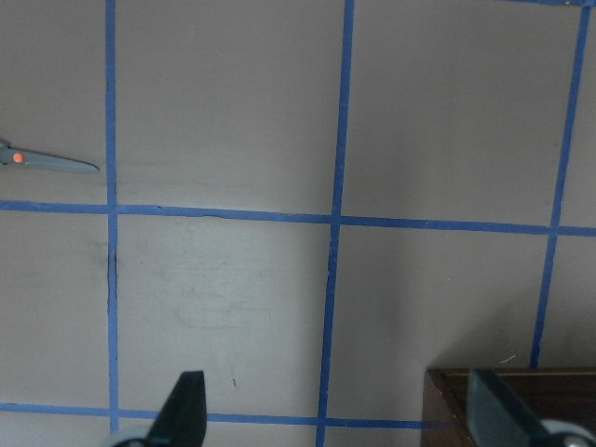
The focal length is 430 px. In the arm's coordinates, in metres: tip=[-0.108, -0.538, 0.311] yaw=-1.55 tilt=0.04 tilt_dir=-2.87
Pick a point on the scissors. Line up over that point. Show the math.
Scissors: at (11, 155)
Where the gripper would land: (309, 236)
Gap right in the image ≈ -0.311 m
Gap up in the image ≈ 0.092 m
Image right, in the arm's axes = (cos(yaw), sin(yaw)) = (cos(-1.55), sin(-1.55)) = (0.021, -1.000)
Image up, in the arm's axes = (-sin(yaw), cos(yaw)) = (1.000, 0.021)
Move = gap right × image right + gap up × image up = -0.311 × (0.021, -1.000) + 0.092 × (1.000, 0.021) = (0.085, 0.313) m
Goal = tip + move = (-0.108, -0.538) + (0.085, 0.313) = (-0.023, -0.225) m
Length of the move = √(0.085² + 0.313²) = 0.324 m
Lined up before moving (within 0.02 m)? 0.324 ≥ 0.02, so no
